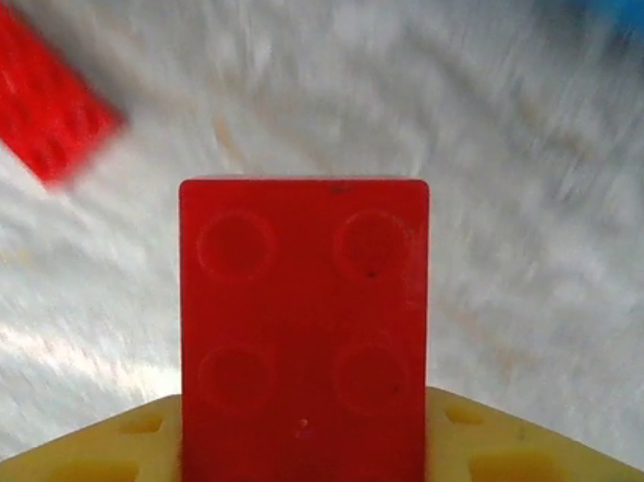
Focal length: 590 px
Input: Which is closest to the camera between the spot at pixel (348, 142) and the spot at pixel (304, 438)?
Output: the spot at pixel (304, 438)
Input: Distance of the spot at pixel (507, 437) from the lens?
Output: roughly 0.077 m
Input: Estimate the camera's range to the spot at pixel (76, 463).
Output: roughly 0.071 m
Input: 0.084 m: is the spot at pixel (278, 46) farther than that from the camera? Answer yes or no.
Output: yes
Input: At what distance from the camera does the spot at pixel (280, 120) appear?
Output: roughly 0.204 m
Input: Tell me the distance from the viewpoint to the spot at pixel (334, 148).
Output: roughly 0.205 m
